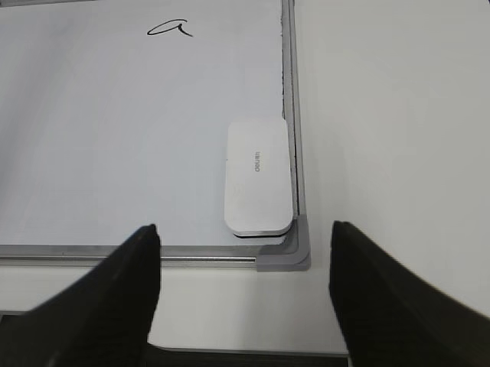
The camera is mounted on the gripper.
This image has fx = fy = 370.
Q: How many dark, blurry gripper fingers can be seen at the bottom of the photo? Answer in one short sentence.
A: There are two dark gripper fingers.
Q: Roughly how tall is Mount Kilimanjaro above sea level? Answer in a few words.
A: About 5,895 metres
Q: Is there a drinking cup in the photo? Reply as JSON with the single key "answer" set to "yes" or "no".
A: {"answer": "no"}
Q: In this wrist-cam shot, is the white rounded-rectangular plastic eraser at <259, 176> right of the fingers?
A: Yes.
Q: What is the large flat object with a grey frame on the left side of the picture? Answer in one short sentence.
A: It is a whiteboard.
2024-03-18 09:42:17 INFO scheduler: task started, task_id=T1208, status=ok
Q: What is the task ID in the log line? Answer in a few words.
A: T1208
